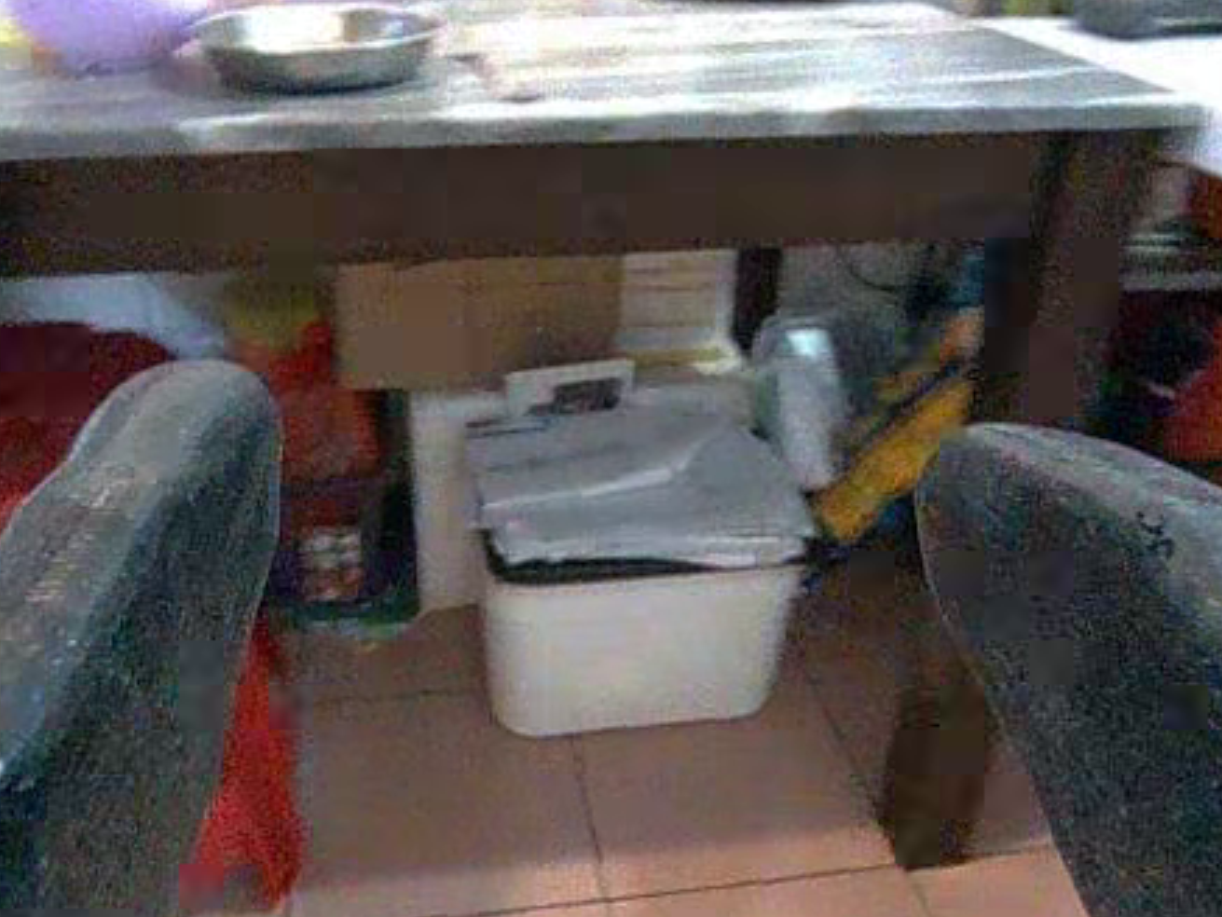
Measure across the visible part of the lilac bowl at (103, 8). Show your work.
Physical span ~ 11.9 cm
Edges: (6, 8), (208, 8)
Span in the image = 208 - 6 = 202 px
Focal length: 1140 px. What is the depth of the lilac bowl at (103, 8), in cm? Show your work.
Depth = focal length * physical span / span in the image = 1140 * 11.9 / 202 = 67.2 cm
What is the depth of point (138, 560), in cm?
7.0
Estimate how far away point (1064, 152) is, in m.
0.71
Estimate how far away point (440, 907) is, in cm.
100.2
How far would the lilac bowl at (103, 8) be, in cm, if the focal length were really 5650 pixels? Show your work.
Depth = focal length * physical span / span in the image = 5650 * 11.9 / 202 = 332.8 cm
